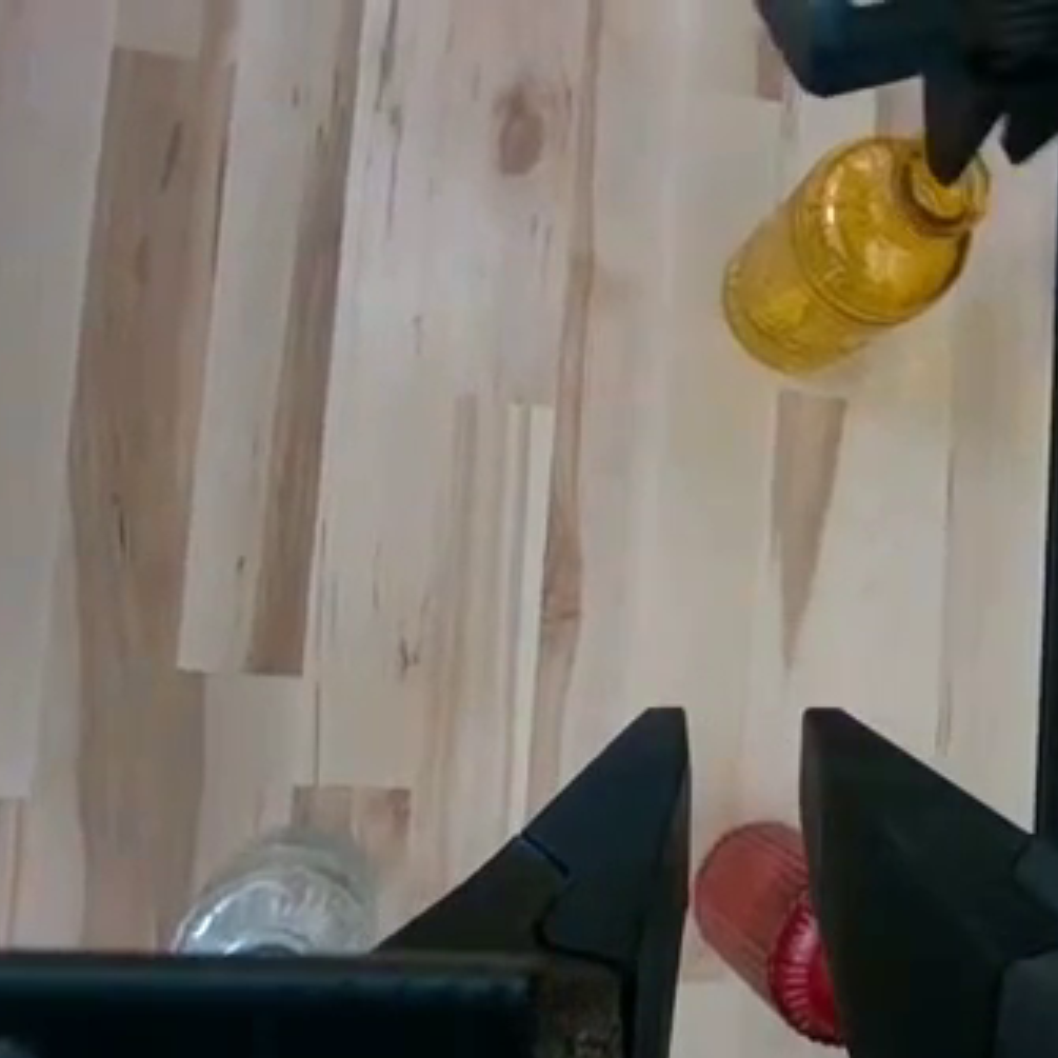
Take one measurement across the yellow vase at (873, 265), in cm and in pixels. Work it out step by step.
Real size ≈ 6.1 cm
Opposite edges: (797, 189), (920, 312)
Size in pixels = √((920 − 797)² + (312 − 189)²) = 174 px
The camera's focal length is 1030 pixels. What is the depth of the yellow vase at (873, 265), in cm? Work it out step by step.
Depth = focal length × real size ÷ size in pixels = 1030 × 6.1 ÷ 174 = 36.1 cm
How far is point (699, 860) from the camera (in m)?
0.422
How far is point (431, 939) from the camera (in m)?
0.063
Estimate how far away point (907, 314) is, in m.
0.358
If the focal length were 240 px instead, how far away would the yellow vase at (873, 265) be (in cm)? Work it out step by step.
Depth = focal length × real size ÷ size in pixels = 240 × 6.1 ÷ 174 = 8.4 cm
